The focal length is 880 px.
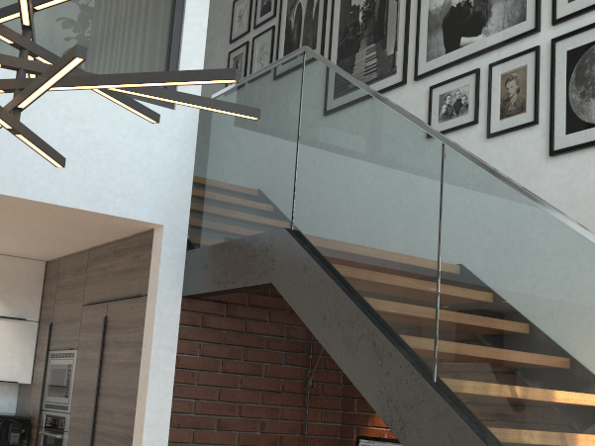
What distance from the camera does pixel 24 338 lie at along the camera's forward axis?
6.58 meters

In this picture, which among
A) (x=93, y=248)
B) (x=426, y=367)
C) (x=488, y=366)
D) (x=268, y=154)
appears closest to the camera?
(x=488, y=366)

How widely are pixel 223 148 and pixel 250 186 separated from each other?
1.48 ft

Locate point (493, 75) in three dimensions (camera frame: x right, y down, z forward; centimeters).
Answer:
(110, -83, 498)

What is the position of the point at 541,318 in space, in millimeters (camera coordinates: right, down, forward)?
(809, 320, 2927)

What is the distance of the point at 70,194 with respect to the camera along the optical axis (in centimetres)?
478

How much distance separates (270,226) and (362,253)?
802 mm

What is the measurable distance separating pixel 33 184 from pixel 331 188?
168 centimetres

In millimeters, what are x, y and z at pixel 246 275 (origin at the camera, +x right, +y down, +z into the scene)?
(-265, 270, 4504)

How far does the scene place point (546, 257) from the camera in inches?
116

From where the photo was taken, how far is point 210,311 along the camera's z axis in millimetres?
5163

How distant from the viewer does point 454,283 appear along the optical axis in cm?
329

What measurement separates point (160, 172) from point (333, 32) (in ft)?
6.63

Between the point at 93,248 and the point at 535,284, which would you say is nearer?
the point at 535,284

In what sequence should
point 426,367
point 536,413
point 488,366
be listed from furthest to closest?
point 426,367, point 488,366, point 536,413

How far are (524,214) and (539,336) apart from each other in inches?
17.1

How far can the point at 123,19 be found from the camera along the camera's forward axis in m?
5.16

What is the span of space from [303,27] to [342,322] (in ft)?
11.9

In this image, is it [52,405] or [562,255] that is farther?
[52,405]

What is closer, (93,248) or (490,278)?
(490,278)

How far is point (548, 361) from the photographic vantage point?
2.87m

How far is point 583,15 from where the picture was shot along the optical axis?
453cm

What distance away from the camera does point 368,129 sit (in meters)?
3.92
